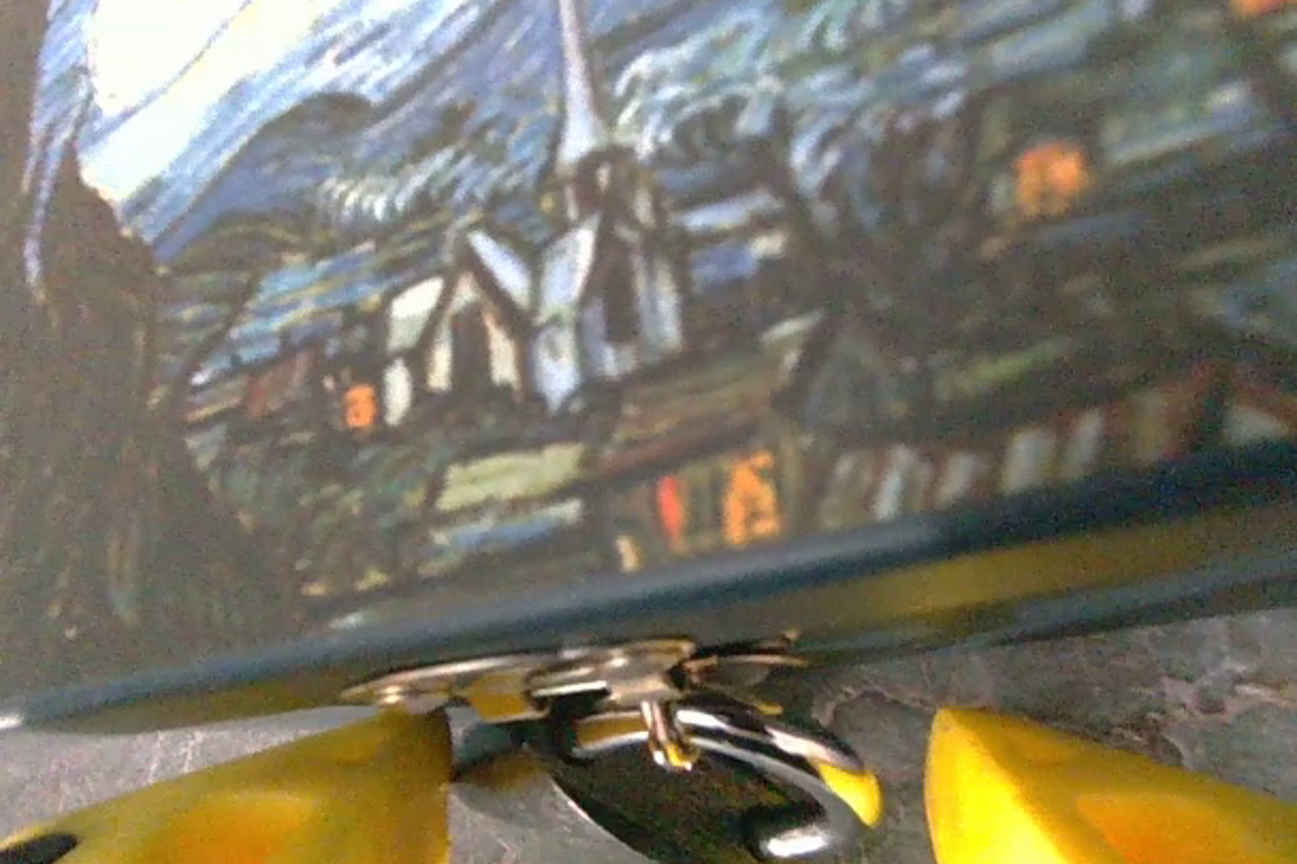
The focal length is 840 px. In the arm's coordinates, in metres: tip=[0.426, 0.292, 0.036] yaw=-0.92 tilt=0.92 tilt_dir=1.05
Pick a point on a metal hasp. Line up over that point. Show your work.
Metal hasp: pixel (662, 696)
Spot straight below the gripper: (694, 748)
Gap right in the picture ~ 0.005 m, ignoring height (the point only appears left of the landing spot because of the viewpoint)
Gap up in the picture ~ 0.005 m
Picture right, in the arm's axes = (cos(yaw), sin(yaw)) = (cos(-0.92), sin(-0.92)) = (0.606, -0.796)
Picture up, in the arm's axes = (-sin(yaw), cos(yaw)) = (0.796, 0.606)
Move = gap right * picture right + gap up * picture up = 0.005 * (0.606, -0.796) + 0.005 * (0.796, 0.606) = (0.007, -0.001) m
Goal = tip + move = (0.426, 0.292) + (0.007, -0.001) = (0.433, 0.291) m
Distance to move = sqrt(0.007**2 + (-0.001)**2) = 0.007 m
Already lined up (within 0.02 m)? 0.007 < 0.02, so yes
